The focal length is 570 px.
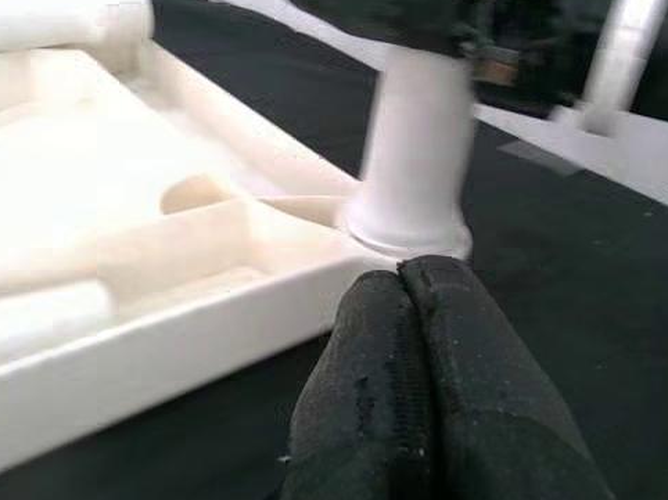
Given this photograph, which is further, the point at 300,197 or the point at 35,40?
the point at 35,40

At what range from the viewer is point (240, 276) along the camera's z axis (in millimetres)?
255

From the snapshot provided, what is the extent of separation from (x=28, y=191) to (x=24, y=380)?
142 millimetres

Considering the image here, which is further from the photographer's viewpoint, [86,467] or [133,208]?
[133,208]

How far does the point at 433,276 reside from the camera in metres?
0.086

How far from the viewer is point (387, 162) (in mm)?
220

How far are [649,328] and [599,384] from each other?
5.9 cm

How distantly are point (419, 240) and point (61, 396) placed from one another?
0.139m

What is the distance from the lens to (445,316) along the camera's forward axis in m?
0.074

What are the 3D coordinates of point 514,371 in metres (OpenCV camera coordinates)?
(0.021, 0.014, 0.065)

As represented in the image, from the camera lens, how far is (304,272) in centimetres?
22.4

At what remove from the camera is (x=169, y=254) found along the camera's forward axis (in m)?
0.237

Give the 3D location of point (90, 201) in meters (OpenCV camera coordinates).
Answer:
(-0.118, -0.023, 0.278)

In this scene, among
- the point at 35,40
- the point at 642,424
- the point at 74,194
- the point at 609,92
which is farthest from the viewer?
the point at 35,40

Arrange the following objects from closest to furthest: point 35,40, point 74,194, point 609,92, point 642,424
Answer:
point 609,92
point 642,424
point 74,194
point 35,40

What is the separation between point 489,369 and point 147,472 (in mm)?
149

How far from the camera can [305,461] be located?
0.061 m

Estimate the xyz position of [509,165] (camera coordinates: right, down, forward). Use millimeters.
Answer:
(132, -63, 418)

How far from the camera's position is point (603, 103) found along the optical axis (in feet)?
0.521

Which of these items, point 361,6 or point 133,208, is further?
point 133,208

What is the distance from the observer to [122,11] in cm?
39.2

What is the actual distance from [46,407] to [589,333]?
22.7 centimetres
